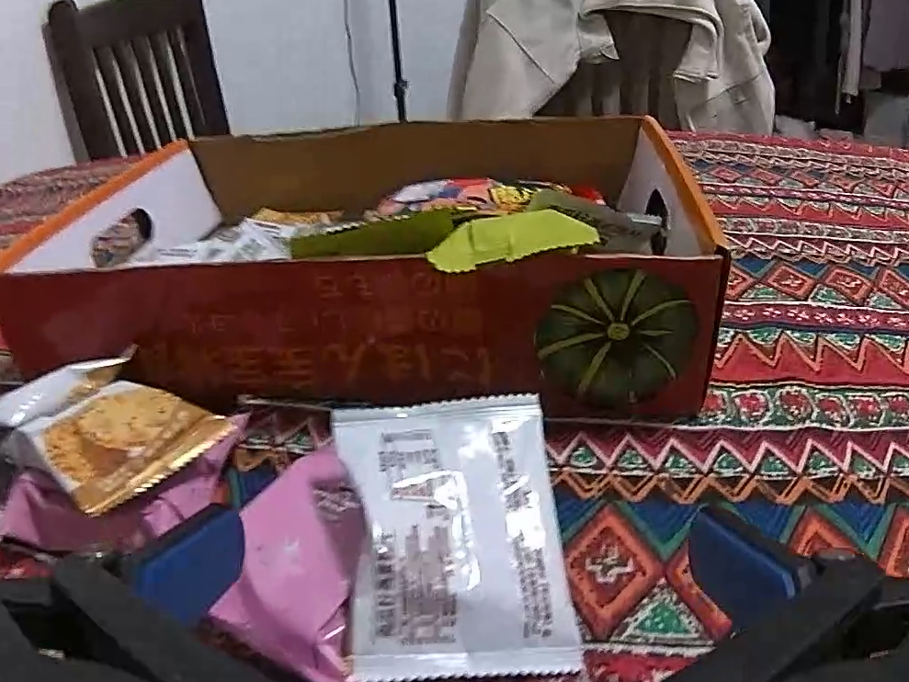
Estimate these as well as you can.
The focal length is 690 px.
Query: If you removed whichever of the flat white packet located at column 459, row 532 or the orange-gold packet located at column 128, row 440 is further left in the image, which would remain?
Result: the flat white packet
Query: To push the flat white packet located at column 459, row 532 away from the orange-gold packet located at column 128, row 440, should I put my hand on the left or right side of the flat white packet located at column 459, row 532, as seen from the camera?
Result: left
